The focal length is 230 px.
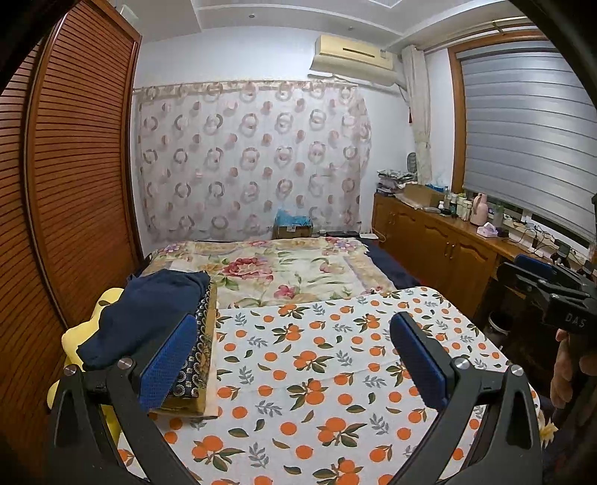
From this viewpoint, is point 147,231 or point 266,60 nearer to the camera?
point 266,60

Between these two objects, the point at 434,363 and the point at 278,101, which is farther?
the point at 278,101

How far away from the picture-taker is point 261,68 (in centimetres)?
160.0

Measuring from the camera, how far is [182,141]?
5.663ft

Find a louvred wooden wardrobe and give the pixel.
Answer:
(75, 187)

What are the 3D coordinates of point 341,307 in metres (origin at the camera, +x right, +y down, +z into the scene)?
(0.096, 0.114, 0.454)

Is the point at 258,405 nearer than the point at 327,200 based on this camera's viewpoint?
Yes

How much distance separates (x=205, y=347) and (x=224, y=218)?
1903 mm

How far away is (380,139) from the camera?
2.045 m

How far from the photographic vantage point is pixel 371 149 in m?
2.069

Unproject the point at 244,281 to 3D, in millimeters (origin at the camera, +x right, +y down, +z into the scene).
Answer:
(-226, 134, 1040)

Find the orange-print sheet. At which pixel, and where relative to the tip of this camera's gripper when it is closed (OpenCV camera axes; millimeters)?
(317, 373), offset (35, 145, 176)

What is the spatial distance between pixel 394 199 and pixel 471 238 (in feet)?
3.076

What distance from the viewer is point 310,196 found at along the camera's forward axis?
7.022ft

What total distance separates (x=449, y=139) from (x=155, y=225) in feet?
9.470

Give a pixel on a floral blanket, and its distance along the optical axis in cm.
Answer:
(280, 269), 116.5 cm

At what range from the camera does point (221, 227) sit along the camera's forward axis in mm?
2096

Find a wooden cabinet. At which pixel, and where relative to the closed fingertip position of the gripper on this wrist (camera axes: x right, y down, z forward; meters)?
[448,243], offset (1.062, -0.095, 1.203)

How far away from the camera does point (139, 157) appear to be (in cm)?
167.8

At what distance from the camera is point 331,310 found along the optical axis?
1.470 feet

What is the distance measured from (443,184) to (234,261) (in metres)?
1.899
